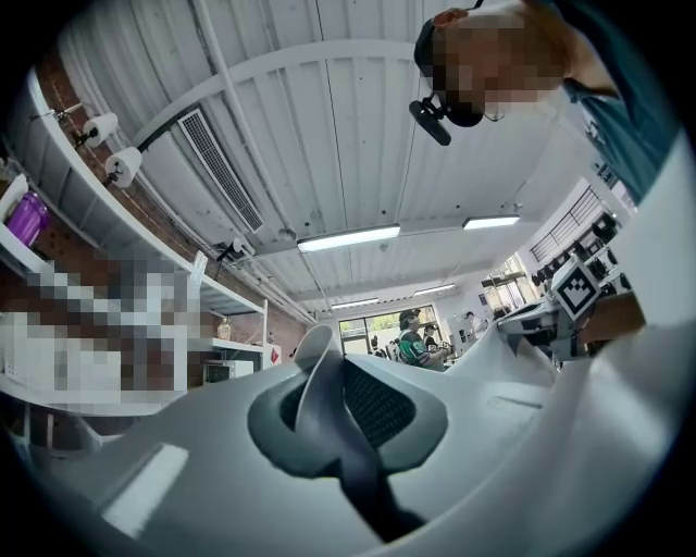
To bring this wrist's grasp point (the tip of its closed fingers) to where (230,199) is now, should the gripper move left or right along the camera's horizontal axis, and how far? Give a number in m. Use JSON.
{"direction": "left", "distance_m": 1.036}

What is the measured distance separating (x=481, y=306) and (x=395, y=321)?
3.583 m

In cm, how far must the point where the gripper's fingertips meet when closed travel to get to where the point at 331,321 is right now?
560.5

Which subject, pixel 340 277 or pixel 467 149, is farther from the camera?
pixel 340 277

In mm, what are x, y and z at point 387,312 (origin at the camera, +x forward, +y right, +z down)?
(5454, 1503, 1274)

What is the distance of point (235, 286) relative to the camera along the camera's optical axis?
2.202 m

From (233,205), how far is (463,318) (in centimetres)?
680.3

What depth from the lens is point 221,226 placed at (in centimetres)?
143.3

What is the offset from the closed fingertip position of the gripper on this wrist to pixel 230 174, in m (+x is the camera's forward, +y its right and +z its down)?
(0.993, -0.982, -0.921)

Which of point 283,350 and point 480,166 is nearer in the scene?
point 480,166

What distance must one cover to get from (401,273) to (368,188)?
2524 millimetres

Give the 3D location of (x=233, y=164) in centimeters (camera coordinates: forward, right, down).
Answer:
(120.9, -105.4, -106.0)

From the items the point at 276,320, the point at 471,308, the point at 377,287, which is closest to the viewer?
the point at 276,320

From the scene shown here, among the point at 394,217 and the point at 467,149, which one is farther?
the point at 394,217

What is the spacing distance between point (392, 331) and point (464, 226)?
163.10 inches

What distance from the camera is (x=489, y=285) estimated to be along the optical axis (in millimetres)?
5636

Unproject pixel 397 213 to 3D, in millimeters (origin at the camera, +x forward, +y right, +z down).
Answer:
(2077, 722, -840)

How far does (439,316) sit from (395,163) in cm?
540.7

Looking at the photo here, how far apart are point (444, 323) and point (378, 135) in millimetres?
5875

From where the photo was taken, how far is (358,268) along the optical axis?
327.0 centimetres

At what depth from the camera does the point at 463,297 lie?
543.0 centimetres

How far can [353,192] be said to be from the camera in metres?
1.736

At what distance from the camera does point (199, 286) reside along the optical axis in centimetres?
90.3

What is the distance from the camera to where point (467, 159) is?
139.7cm

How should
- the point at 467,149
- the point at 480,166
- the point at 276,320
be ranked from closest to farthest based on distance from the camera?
the point at 467,149
the point at 480,166
the point at 276,320

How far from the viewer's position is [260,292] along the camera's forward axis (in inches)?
108.39

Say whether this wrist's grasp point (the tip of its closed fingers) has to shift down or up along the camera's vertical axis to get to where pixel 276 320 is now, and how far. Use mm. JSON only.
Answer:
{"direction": "down", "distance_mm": 933}
